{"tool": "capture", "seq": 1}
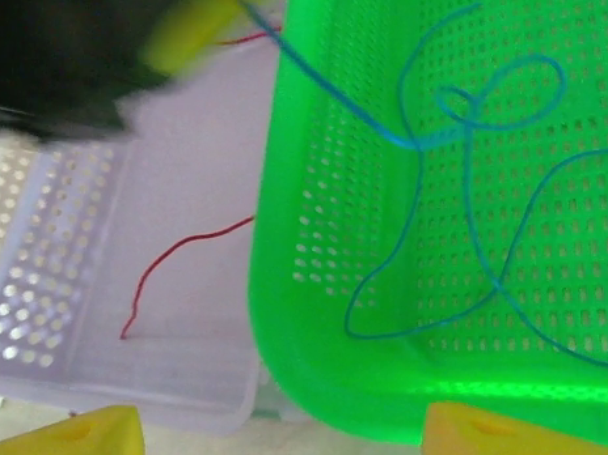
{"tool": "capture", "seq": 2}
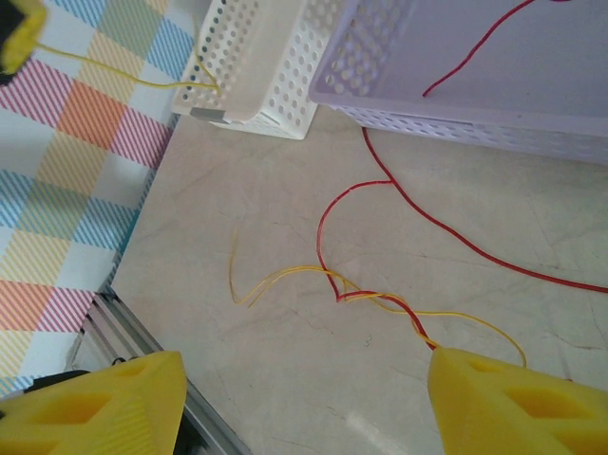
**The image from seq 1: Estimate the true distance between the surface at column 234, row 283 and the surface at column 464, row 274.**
0.156 m

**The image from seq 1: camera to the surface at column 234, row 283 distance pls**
0.359 m

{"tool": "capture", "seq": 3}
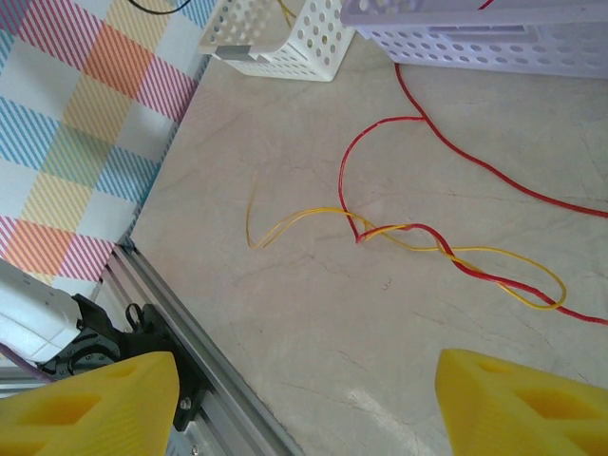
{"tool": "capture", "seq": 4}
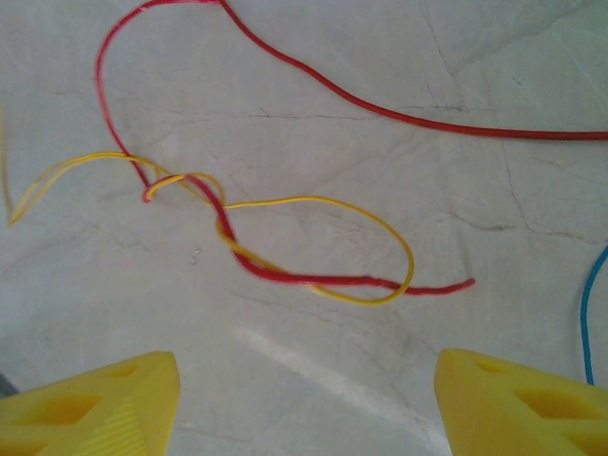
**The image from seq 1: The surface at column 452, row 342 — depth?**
0.273 m

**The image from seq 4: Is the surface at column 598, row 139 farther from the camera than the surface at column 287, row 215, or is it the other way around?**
the surface at column 287, row 215

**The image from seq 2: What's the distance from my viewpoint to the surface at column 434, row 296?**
0.308 m

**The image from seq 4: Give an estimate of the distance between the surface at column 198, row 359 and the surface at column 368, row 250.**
0.120 m

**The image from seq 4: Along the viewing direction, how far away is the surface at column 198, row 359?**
0.217 m

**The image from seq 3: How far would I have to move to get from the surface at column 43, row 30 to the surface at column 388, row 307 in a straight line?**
0.624 m

